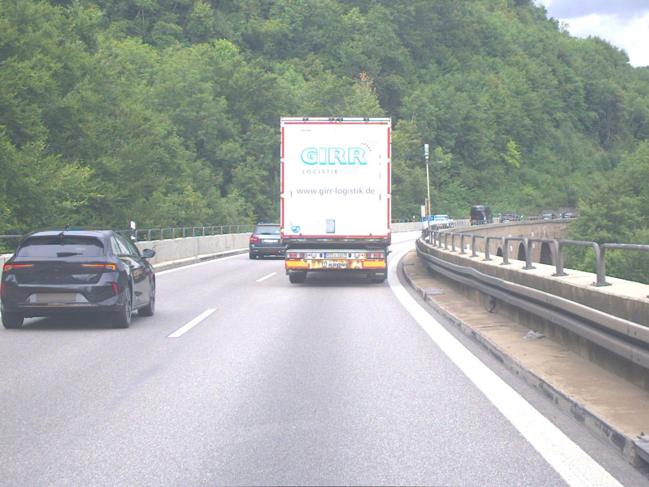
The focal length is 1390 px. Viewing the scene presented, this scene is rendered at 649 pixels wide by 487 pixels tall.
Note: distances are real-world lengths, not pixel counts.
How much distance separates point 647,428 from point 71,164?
44.1 meters

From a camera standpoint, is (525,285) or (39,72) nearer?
(525,285)

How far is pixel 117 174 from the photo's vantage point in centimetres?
5347

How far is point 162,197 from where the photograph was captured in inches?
2299

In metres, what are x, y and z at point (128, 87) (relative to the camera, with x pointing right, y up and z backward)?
(-9.17, 7.28, -65.13)

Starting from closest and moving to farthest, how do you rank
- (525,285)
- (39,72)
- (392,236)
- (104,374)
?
(104,374), (525,285), (392,236), (39,72)

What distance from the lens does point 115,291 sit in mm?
18134

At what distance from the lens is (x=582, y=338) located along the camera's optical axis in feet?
46.1

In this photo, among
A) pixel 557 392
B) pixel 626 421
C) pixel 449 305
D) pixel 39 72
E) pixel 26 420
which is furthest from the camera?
pixel 39 72

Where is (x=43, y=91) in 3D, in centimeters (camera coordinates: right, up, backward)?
(-1055, 564, -5220)

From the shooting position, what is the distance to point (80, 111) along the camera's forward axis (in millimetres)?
52281

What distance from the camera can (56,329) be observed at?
19.3 m

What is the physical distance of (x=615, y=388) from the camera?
11293mm

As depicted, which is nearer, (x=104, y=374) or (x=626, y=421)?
(x=626, y=421)

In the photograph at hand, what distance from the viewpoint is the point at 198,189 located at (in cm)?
6411

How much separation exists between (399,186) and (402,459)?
72.9 ft

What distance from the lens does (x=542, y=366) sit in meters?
13.3

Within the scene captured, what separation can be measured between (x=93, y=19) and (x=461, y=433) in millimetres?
57395

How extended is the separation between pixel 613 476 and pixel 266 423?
119 inches

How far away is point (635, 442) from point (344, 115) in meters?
22.7

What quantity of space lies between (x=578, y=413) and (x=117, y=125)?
4816 cm

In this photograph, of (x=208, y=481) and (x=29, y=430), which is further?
(x=29, y=430)

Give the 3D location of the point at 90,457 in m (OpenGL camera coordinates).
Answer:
(-1.49, -1.35, -8.85)
